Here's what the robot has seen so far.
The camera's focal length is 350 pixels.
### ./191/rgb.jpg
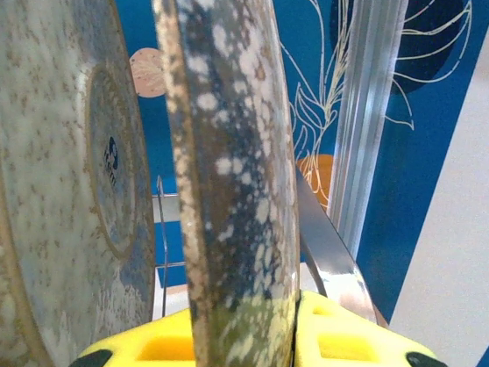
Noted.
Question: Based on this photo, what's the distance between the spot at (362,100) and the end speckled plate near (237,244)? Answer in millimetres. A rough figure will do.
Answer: 387 millimeters.

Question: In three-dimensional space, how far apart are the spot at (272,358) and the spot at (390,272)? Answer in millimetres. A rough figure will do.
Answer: 416 millimeters.

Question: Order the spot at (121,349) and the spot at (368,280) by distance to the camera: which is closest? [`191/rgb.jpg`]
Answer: The spot at (121,349).

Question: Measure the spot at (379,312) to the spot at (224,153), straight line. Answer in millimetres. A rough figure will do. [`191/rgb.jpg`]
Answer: 493 millimeters.

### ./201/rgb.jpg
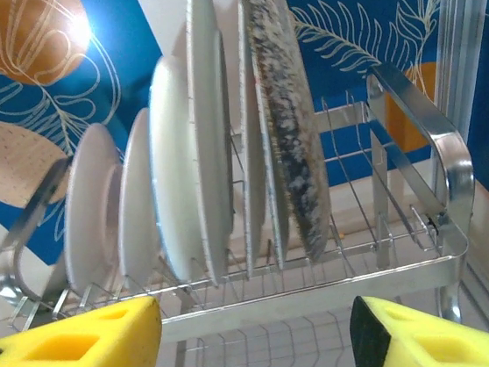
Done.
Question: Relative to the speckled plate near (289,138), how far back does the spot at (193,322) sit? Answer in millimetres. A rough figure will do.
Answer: 97 millimeters.

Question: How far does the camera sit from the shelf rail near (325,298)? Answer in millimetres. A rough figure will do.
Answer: 246 millimeters.

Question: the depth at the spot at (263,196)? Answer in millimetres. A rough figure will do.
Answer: 197 millimeters.

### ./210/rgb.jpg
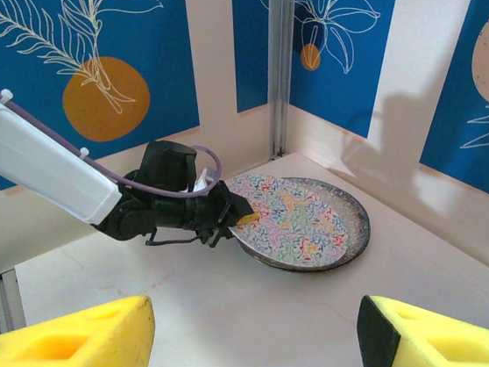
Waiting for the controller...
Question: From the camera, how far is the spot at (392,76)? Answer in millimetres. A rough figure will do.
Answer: 645 millimeters.

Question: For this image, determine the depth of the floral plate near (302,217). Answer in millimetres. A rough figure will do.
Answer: 659 millimeters.

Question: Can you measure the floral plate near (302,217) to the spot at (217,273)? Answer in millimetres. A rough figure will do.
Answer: 191 millimeters.

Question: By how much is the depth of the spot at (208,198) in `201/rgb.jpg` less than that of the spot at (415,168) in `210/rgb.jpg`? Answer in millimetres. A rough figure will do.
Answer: 486 millimeters.

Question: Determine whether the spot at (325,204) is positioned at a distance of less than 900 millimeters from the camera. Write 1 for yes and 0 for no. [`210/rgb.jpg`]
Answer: 1

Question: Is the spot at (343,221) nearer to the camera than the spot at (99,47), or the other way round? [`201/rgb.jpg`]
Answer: The spot at (99,47).

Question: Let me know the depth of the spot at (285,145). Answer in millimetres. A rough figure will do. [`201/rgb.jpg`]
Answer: 163 millimeters.

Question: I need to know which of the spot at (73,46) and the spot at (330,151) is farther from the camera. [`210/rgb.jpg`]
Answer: The spot at (330,151).

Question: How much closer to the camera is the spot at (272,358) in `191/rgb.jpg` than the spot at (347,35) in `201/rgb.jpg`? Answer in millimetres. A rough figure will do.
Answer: 413 millimeters.

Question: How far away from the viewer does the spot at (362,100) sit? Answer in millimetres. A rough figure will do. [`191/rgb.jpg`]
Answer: 396 millimeters.

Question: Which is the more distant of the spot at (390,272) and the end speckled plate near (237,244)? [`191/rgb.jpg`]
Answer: The spot at (390,272).

